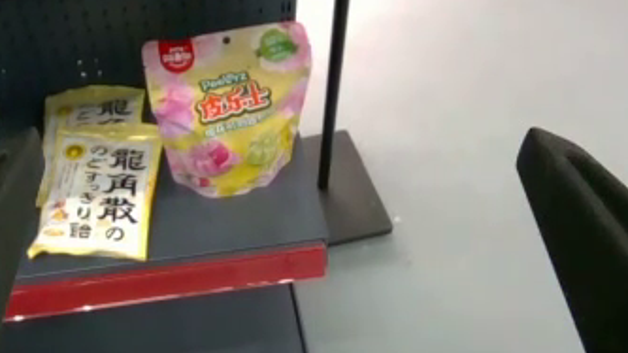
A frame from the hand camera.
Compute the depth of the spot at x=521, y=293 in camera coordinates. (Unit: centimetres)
Close to 136.3 centimetres.
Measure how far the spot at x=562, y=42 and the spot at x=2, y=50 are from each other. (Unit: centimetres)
Approximately 154.9 centimetres.
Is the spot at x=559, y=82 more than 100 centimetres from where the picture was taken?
yes
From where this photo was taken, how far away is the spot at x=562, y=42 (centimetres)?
About 184.0 centimetres.
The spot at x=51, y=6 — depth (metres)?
Around 0.737 metres.
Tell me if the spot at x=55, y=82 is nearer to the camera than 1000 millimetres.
yes
